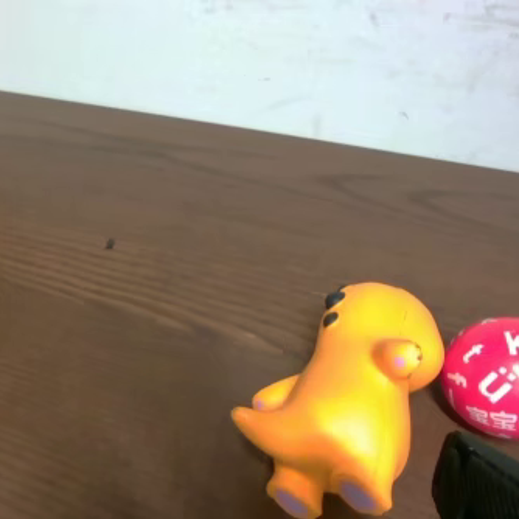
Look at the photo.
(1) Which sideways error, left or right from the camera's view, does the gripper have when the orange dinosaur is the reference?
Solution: left
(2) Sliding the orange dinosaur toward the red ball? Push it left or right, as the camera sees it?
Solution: right
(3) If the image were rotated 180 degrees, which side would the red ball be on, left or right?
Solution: left
